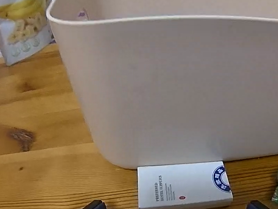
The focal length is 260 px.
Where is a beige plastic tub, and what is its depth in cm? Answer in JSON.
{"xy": [230, 81], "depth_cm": 12.3}
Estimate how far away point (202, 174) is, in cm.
17.3
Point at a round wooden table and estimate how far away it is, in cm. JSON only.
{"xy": [4, 179], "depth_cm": 18.5}
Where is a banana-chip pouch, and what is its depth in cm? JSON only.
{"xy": [19, 4], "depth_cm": 27.2}
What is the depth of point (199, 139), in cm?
15.8
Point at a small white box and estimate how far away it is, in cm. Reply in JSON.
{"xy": [183, 188], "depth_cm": 16.6}
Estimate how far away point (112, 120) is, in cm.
14.0
